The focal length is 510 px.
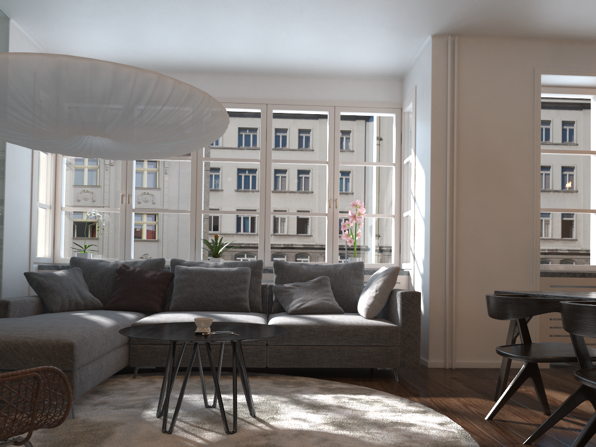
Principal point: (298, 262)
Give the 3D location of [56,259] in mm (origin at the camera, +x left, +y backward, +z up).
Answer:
(2375, -5056, 23)

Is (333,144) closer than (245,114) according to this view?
Yes

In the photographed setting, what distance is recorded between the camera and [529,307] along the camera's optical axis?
2.38m

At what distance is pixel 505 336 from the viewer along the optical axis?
4.32 metres

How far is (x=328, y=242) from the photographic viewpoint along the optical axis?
5.21 meters

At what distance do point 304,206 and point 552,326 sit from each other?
55399 millimetres

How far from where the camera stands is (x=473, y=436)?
2461 mm

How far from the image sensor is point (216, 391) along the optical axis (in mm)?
2419

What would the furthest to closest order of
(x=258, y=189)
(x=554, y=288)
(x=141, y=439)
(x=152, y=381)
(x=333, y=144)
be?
1. (x=258, y=189)
2. (x=333, y=144)
3. (x=554, y=288)
4. (x=152, y=381)
5. (x=141, y=439)

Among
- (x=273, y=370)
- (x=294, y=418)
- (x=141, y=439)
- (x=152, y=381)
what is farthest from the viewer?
(x=273, y=370)

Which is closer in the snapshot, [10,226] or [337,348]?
[337,348]

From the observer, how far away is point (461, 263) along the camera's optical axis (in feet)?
14.1

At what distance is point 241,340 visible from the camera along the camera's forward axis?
2.26 m

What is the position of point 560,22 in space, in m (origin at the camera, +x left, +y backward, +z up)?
(-2.08, -4.08, 1.90)

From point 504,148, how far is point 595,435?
103 inches

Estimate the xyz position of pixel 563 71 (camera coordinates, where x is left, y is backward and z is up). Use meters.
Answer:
(-2.26, -4.38, 1.62)

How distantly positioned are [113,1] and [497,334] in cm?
402

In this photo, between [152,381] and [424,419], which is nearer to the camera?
[424,419]

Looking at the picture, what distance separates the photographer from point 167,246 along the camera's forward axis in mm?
60447

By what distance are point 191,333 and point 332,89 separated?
361cm

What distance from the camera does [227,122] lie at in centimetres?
286

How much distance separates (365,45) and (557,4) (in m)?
1.52

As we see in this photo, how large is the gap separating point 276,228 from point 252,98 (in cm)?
5471
